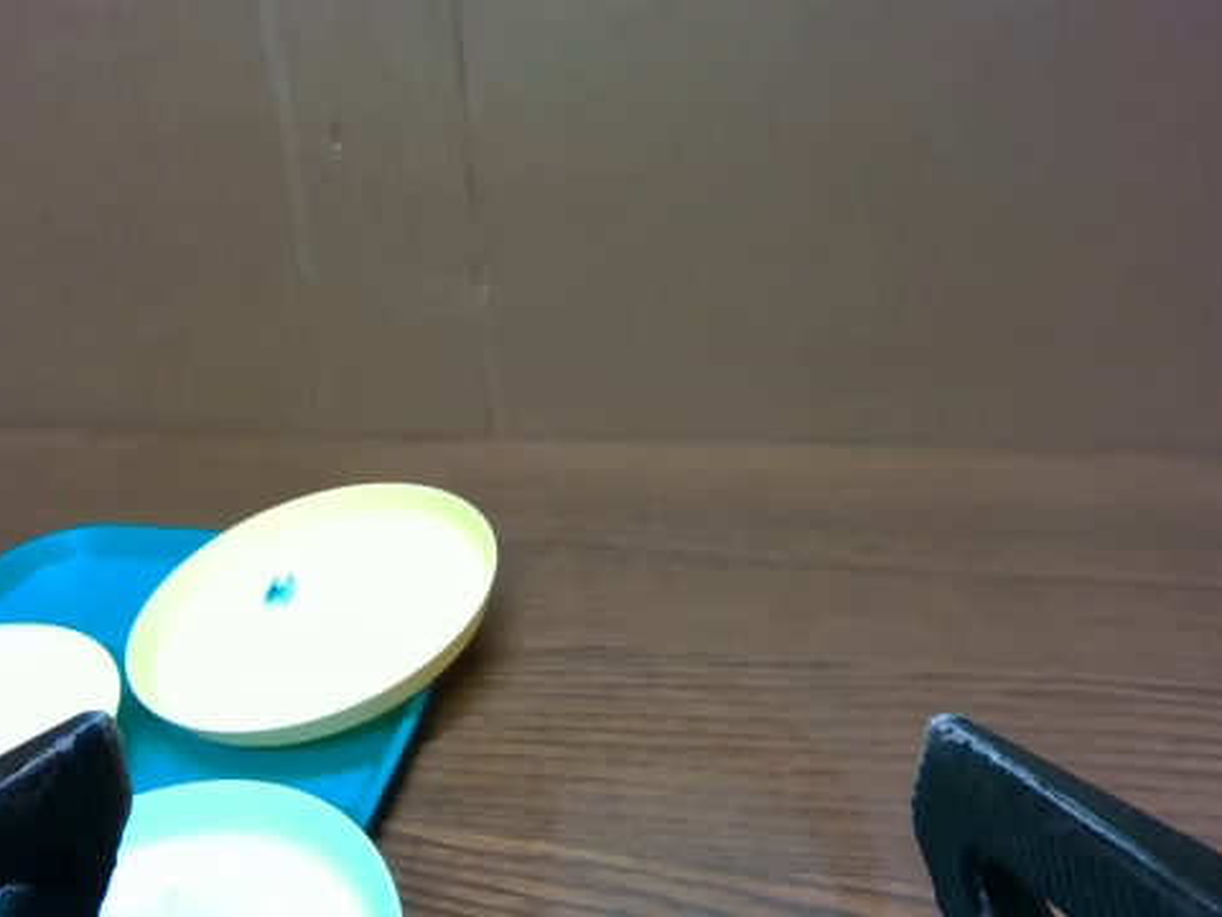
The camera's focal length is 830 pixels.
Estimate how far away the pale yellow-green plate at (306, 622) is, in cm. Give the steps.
Physical size: about 18.1 cm
Opposite edges: (138, 696), (493, 535)
Size in pixels = sqrt((493 - 138)^2 + (696 - 535)^2) = 390 px
Distance = focal length * physical size / size in pixels = 830 * 18.1 / 390 = 38.5 cm
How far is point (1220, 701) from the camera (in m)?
0.349
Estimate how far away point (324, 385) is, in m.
0.687
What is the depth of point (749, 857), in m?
0.296
